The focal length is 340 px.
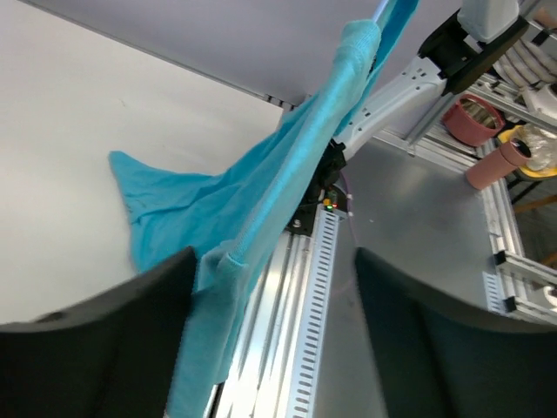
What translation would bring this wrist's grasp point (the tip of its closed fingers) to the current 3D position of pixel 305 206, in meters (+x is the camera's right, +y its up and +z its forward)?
(0.049, 0.029, 0.488)

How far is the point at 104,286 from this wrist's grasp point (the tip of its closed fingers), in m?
0.406

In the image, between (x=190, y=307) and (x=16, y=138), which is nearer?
(x=190, y=307)

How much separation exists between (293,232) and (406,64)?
1.530ft

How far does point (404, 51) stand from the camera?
0.726 m

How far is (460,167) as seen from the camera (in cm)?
89.0

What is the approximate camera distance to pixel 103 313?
78mm

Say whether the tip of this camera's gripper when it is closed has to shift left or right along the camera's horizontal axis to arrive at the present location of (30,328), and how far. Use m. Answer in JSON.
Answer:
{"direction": "left", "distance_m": 0.043}

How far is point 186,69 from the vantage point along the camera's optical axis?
2.560 feet

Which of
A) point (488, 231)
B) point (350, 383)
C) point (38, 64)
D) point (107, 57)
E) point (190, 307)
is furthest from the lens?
point (488, 231)

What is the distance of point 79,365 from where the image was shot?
2.48 inches

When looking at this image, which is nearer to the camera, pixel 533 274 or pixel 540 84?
pixel 533 274

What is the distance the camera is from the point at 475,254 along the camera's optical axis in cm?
73.0

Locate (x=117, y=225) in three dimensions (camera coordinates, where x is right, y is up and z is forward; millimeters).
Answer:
(-249, -21, 517)

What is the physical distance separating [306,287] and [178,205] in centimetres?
24.8

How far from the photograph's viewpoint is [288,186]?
133mm

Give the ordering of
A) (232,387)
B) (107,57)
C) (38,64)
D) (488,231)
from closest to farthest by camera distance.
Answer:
(232,387), (38,64), (107,57), (488,231)

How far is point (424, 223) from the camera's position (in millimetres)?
731

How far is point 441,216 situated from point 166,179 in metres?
0.591

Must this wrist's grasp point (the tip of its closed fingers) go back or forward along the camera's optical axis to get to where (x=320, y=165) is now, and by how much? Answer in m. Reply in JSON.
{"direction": "forward", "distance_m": 0.397}

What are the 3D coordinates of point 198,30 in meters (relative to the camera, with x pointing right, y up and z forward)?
(-0.187, 0.419, 0.778)

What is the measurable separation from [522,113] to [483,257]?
0.670 meters

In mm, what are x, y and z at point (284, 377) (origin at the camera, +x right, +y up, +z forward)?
(6, -232, 474)

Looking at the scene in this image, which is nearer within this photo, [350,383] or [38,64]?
[350,383]

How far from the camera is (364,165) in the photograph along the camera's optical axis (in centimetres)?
77.1

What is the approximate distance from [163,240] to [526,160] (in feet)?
2.606

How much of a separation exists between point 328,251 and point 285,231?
8.7cm
